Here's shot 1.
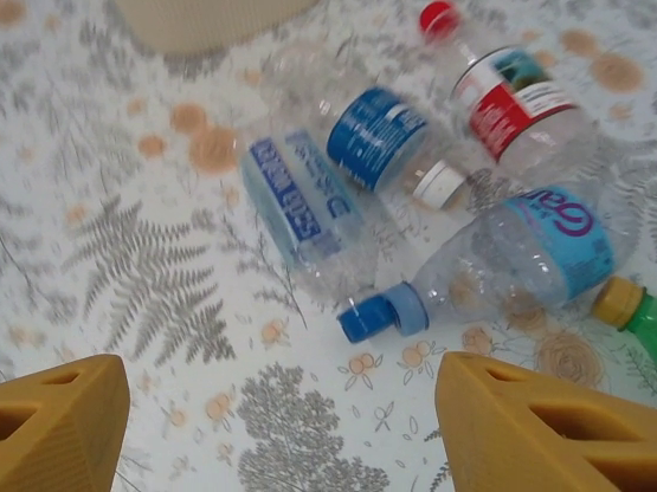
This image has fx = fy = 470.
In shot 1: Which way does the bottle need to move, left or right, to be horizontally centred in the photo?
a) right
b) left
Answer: b
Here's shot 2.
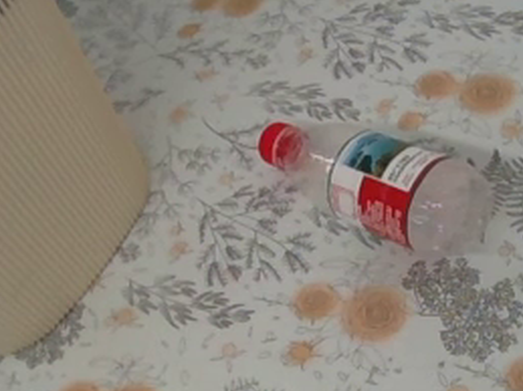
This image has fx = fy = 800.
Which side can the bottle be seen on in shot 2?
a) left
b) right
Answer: b
